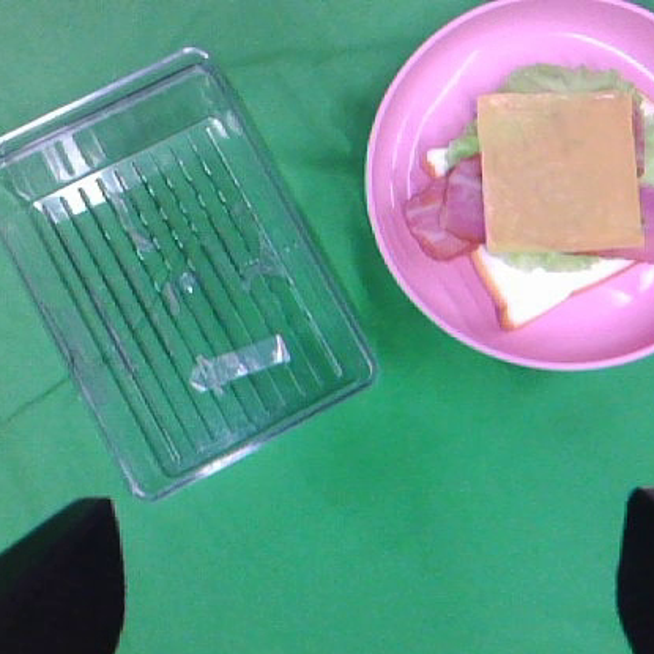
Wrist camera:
- How far ahead along the tool axis is the cheese slice @ (x=558, y=164) from the TCP in centimetres? No need to be exact. Leave out the unit.
= 31
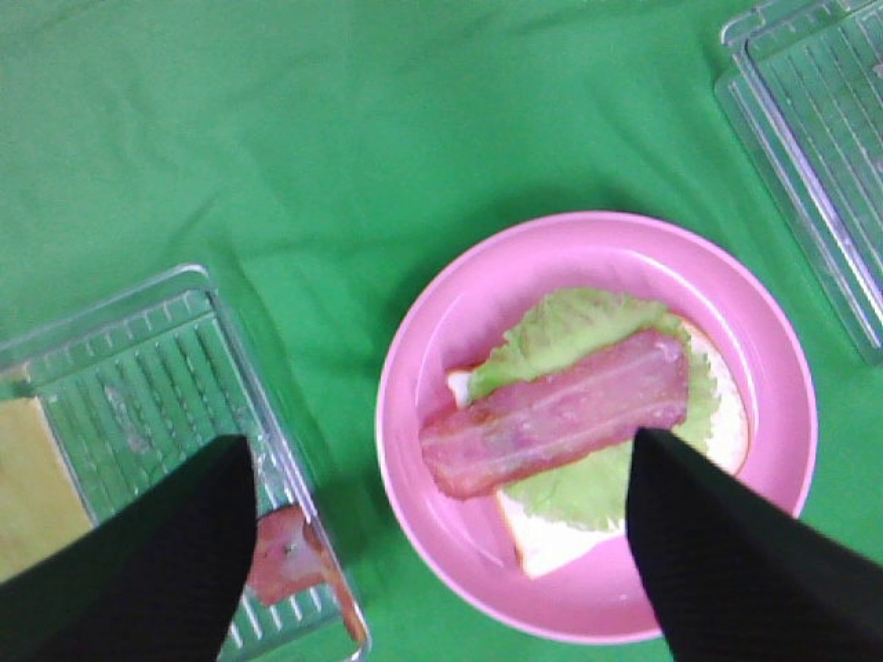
- How far ahead along the tool axis is the cheese slice @ (x=44, y=516) from the TCP in centimetres? No need to be exact. Leave out the unit.
= 17
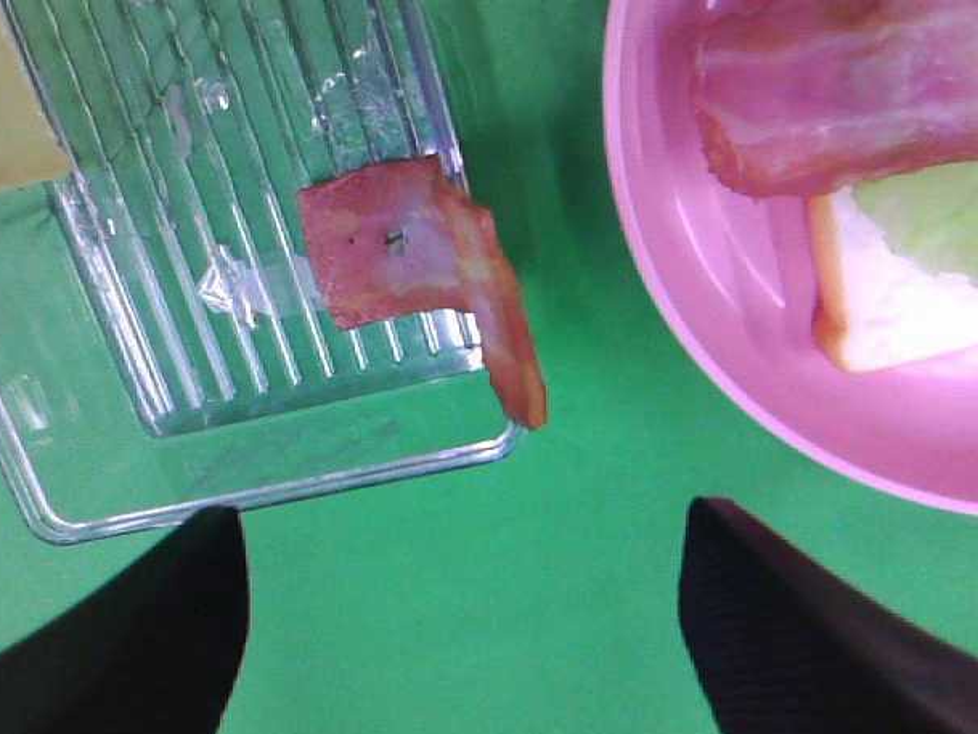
- How far ahead along the tool axis is the bread slice @ (x=890, y=309) from the TCP in centimetres? No need to be exact. Leave out the unit.
= 8
